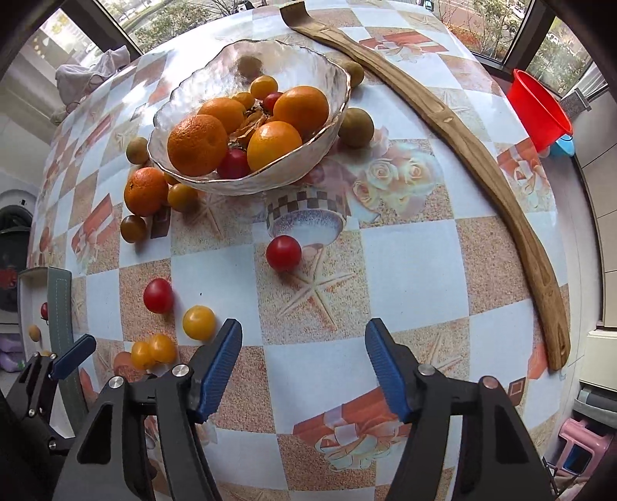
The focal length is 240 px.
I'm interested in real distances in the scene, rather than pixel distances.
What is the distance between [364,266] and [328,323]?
0.130 ft

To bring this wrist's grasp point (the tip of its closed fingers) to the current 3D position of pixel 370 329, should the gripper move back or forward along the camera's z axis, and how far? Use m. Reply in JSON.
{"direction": "back", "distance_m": 0.018}

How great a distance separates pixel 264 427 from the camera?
0.427 feet

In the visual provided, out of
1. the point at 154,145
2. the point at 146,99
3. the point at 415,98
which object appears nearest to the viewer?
the point at 154,145

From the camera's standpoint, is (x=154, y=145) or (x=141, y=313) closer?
(x=154, y=145)

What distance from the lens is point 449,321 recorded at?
0.124 metres

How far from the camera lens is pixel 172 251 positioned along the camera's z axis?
0.156 metres

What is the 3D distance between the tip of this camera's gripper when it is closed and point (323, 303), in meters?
0.019

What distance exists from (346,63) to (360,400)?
0.784 ft

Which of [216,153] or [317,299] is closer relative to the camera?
[216,153]

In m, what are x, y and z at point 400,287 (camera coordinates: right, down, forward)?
(0.058, 0.014, 0.131)

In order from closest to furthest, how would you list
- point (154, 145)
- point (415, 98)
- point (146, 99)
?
point (154, 145) < point (415, 98) < point (146, 99)

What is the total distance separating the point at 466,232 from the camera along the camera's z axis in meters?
0.129

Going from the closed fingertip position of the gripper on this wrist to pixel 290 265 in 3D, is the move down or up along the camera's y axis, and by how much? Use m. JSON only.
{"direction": "up", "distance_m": 0.035}

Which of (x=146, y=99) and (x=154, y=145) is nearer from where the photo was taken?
(x=154, y=145)

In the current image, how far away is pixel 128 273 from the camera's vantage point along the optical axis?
16.0cm

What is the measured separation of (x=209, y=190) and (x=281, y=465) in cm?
19.0

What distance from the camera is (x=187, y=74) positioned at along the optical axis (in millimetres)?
188

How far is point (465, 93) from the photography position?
0.137m

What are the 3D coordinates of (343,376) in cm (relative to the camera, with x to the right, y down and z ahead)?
(2.4, 6.8, 12.9)

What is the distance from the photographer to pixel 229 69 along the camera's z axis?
135 mm

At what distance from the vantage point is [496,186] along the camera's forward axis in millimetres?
117

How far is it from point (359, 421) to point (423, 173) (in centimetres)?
16.8

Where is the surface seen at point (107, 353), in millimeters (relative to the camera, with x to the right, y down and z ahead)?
(-185, 86, 155)

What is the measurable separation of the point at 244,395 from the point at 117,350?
130mm

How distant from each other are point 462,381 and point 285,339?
0.326 ft

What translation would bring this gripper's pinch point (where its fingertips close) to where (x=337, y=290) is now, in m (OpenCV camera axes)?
(0.019, -0.021, 0.007)
